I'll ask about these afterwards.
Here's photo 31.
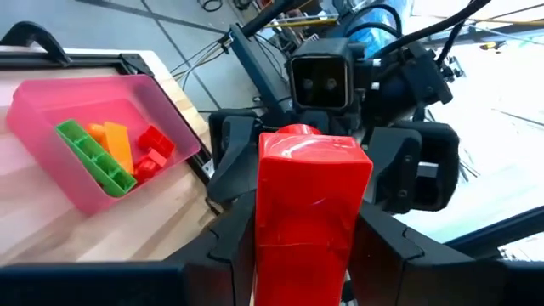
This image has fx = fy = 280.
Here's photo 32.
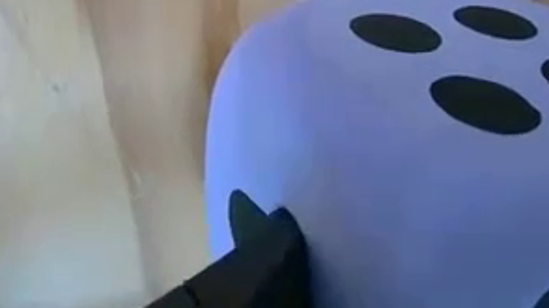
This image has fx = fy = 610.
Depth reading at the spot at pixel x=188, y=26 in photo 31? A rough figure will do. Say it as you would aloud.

Three hundred seventeen centimetres.

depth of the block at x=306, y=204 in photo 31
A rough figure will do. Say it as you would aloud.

Eight centimetres.

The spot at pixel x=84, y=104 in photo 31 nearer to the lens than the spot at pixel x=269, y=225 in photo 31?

No.

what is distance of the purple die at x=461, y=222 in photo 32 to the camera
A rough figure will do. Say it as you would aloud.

Seven centimetres.

